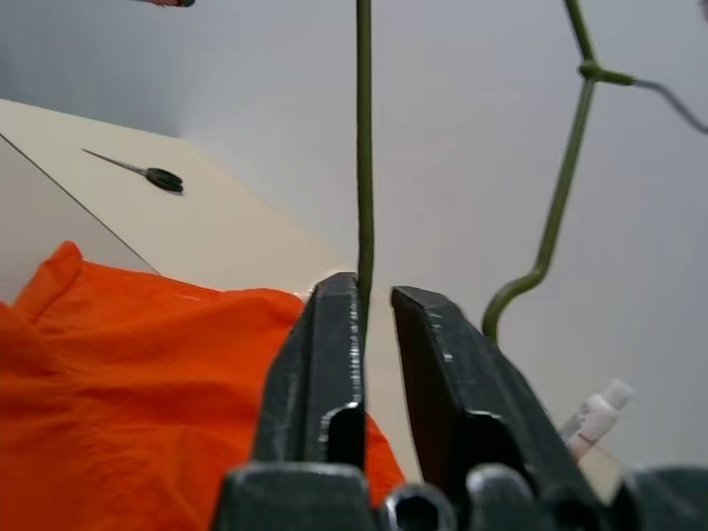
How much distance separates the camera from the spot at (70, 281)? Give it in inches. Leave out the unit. 12.8
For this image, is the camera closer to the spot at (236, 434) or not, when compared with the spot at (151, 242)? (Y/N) Y.
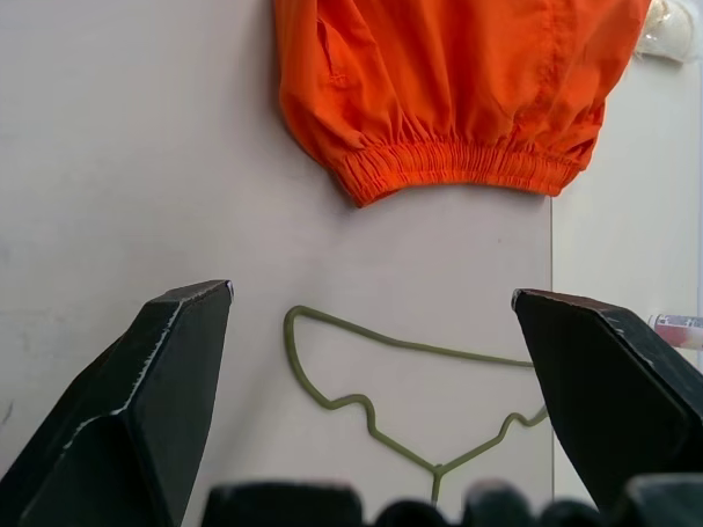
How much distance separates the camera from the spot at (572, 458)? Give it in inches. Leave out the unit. 3.1
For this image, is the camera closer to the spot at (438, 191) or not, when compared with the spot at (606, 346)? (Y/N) N.
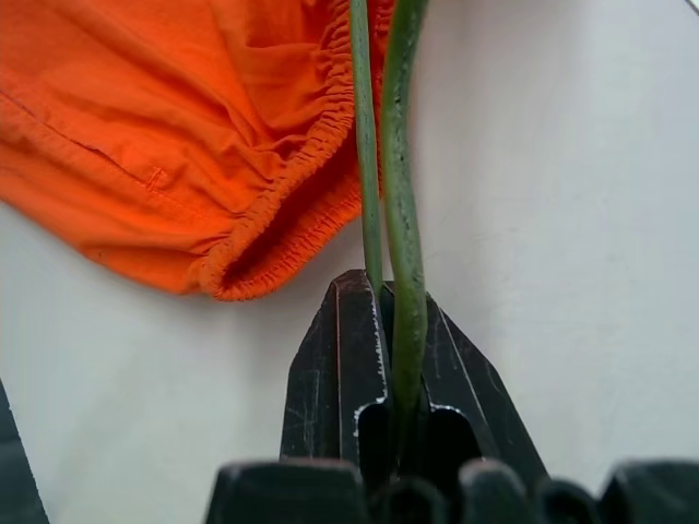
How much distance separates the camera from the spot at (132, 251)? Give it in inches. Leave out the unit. 6.1
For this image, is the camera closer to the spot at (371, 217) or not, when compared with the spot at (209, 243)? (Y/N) Y.
